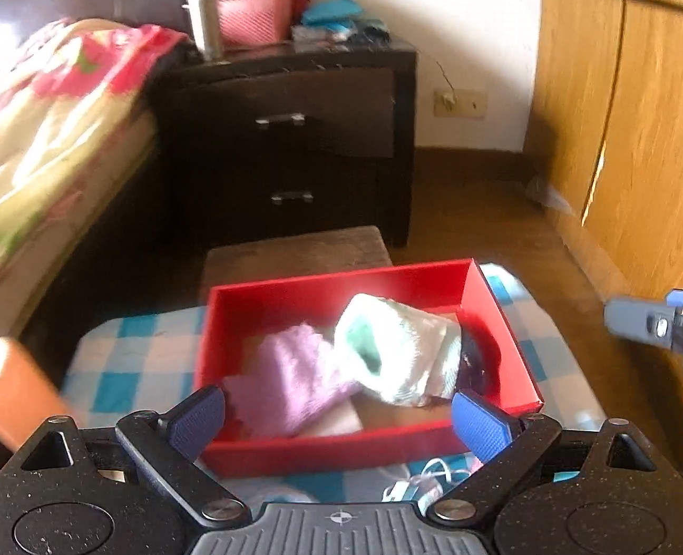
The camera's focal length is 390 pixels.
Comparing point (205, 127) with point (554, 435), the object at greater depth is point (205, 127).
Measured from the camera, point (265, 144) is seventy-seven centimetres away.
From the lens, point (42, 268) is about forty-one centimetres away.
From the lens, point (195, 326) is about forty-four centimetres away.
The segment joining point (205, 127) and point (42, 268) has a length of forty-five centimetres.
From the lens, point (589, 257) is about eighty-three centimetres away.
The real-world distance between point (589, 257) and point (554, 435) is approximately ninety-four centimetres.
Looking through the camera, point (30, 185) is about thirty-nine centimetres away.
